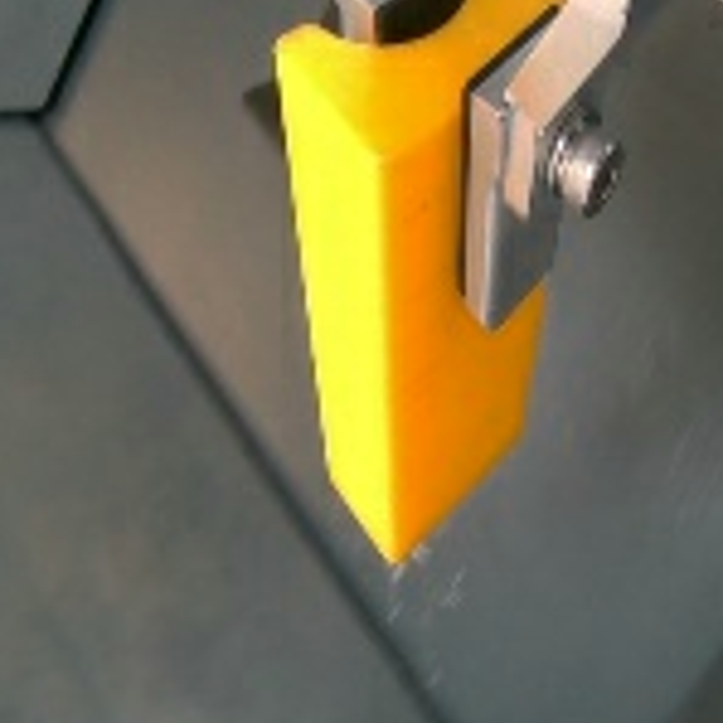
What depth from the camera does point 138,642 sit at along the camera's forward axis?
393 mm

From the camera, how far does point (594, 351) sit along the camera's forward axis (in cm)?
35.7

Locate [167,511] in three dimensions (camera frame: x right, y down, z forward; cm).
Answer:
(-10.6, 6.2, 42.6)

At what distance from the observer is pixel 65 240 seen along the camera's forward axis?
0.512 metres

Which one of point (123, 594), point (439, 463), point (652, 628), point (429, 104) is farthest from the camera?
point (123, 594)

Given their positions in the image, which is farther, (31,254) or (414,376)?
(31,254)

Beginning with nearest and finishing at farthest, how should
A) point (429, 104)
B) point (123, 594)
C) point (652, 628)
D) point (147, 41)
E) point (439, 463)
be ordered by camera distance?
point (429, 104) < point (439, 463) < point (652, 628) < point (123, 594) < point (147, 41)

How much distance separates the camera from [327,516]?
42.8 centimetres

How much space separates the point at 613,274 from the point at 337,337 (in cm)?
23.5

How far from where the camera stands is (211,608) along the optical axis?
40.2 centimetres

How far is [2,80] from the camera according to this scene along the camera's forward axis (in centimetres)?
54.4

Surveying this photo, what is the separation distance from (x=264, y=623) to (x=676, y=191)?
0.262 metres

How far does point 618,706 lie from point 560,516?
0.233 ft

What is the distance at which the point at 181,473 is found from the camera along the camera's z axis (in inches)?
17.22

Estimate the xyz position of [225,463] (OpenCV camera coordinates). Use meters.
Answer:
(-0.077, 0.044, 0.441)

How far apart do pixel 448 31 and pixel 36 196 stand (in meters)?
0.459

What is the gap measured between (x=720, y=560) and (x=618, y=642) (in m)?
0.055

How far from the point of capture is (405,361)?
0.148 metres

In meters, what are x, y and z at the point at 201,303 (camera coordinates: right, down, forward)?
(-0.098, -0.027, 0.481)

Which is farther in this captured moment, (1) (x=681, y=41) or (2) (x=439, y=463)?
(1) (x=681, y=41)

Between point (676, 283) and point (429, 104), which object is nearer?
point (429, 104)

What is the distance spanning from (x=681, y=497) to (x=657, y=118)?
0.438 ft

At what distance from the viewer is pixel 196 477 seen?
1.432 feet
